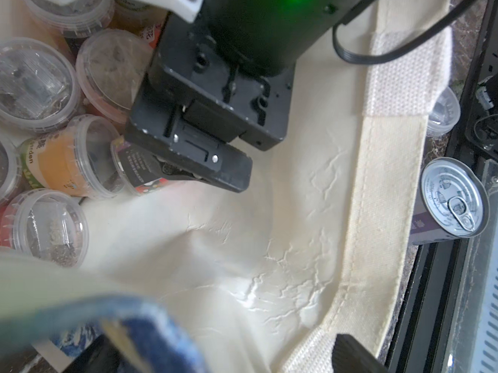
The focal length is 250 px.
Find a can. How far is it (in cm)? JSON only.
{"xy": [452, 198], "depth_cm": 24.2}
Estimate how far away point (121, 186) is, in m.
0.234
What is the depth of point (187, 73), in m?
0.100
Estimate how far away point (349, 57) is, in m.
0.144
